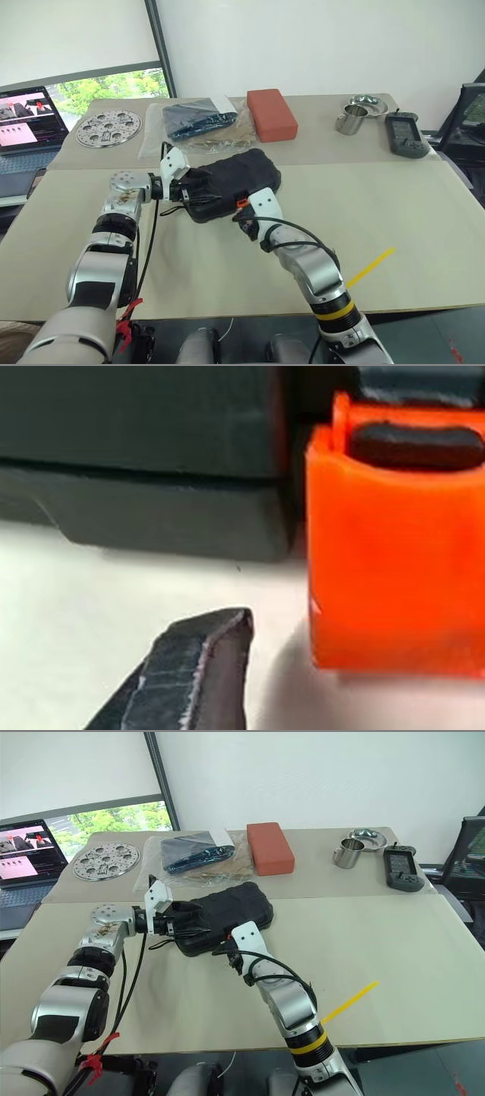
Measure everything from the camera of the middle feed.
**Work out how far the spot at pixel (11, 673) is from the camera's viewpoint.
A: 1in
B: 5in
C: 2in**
B

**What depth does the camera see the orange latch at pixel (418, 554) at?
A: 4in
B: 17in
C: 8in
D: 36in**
A

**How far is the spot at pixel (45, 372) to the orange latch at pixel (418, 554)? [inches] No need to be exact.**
2in.

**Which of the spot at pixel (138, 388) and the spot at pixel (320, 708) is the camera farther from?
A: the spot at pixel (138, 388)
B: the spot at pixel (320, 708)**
B

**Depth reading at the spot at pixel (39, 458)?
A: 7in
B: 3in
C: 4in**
C

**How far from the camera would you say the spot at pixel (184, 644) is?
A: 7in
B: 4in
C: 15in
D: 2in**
B

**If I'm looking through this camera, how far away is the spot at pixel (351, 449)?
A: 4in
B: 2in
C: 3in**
A

